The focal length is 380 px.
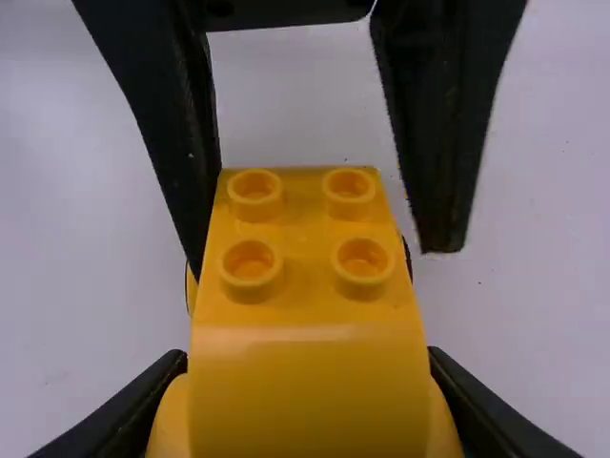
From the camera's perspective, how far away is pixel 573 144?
183 millimetres

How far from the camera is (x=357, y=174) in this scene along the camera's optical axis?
0.08 m

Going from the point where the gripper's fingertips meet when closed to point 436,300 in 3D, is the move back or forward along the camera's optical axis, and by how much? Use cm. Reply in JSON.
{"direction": "forward", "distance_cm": 2.8}

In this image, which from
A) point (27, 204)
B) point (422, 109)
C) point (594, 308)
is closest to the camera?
point (422, 109)

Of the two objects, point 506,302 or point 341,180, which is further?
point 506,302

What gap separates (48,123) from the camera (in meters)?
0.19

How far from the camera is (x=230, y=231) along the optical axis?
0.07 m

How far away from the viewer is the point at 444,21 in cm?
7.1

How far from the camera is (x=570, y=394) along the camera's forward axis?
4.07 inches

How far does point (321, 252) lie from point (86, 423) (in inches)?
1.90

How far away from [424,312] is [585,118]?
16.3 cm

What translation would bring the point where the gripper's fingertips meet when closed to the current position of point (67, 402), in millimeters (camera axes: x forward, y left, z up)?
(5, 65, -11)

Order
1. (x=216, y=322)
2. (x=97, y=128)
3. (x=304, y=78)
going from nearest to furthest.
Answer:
(x=216, y=322) → (x=97, y=128) → (x=304, y=78)

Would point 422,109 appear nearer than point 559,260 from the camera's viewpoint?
Yes

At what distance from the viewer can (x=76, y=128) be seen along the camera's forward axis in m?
0.19

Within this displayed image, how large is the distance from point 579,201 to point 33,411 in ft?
0.67

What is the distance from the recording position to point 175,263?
5.15 inches

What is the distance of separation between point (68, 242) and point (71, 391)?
0.06m

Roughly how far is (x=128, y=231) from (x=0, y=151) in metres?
0.09

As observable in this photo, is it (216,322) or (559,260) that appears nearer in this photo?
(216,322)

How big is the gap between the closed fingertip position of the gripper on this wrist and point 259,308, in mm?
40

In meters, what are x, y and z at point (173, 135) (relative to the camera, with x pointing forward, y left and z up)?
(0.067, 0.024, 0.018)

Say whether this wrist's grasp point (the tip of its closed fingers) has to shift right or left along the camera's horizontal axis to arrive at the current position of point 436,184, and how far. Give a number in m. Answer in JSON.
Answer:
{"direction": "right", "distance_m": 0.028}

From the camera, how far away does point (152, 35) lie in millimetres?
60

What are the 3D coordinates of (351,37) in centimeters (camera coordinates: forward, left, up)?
(26.6, -3.2, 14.0)

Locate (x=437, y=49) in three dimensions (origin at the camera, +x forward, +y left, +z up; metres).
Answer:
(0.074, -0.026, 0.037)
